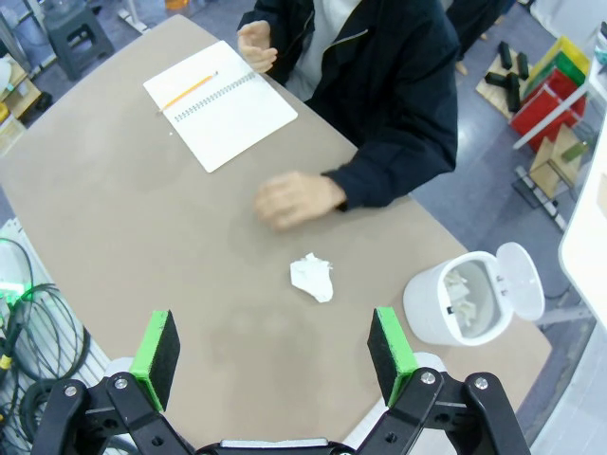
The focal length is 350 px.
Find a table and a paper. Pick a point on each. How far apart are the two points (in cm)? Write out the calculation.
Table: at (115, 218), depth ~ 56.6 cm
Paper: at (312, 277), depth ~ 56.9 cm
Difference in the image plane ~ 37.3 cm
Depth difference = 56.9 - 56.6 = 0.3 cm
Total distance = sqrt(difference in the image plane**2 + depth difference**2) = sqrt(37.3**2 + 0.3**2) = 37.3 cm
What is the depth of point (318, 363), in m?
0.541
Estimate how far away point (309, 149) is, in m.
0.639
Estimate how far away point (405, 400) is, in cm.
8.4
